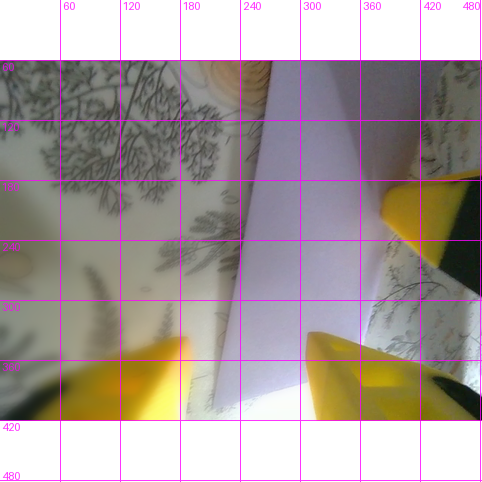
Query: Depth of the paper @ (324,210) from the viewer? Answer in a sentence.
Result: It's roughly 0.126 m from the lens.
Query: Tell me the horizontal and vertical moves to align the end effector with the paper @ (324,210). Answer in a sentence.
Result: Translate 0.033 m right and 0.029 m up.
